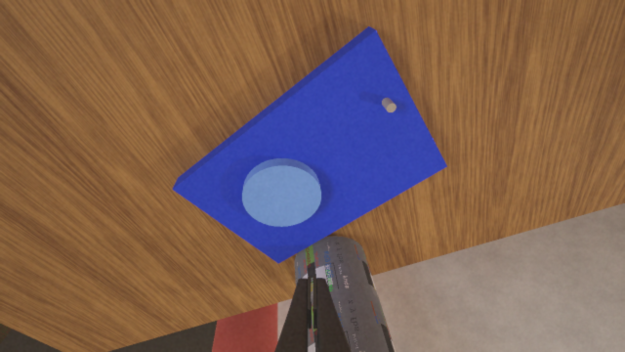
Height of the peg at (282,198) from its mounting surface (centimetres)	1
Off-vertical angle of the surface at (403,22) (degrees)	90
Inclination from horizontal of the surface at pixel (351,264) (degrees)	90
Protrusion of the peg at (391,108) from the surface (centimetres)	1
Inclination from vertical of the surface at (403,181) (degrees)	90
